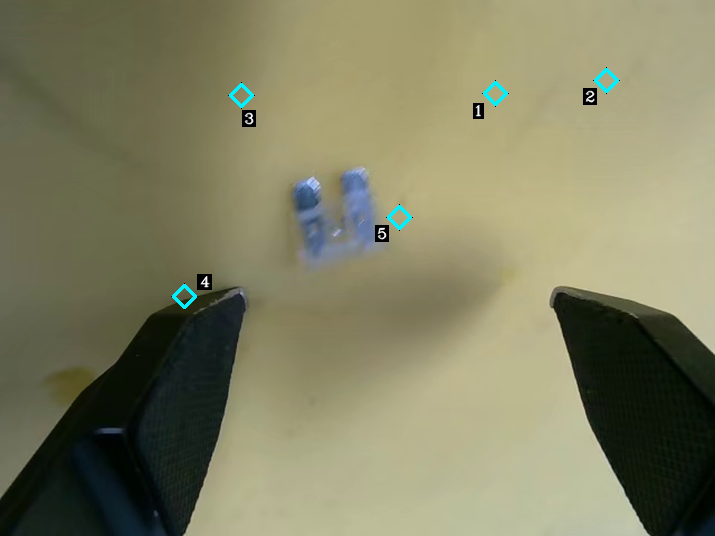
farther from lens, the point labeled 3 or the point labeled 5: the point labeled 5
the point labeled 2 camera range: 10.1 centimetres
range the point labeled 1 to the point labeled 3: 5.3 centimetres
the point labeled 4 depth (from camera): 9.5 centimetres
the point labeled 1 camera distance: 9.3 centimetres
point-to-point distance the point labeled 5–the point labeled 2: 5.9 centimetres
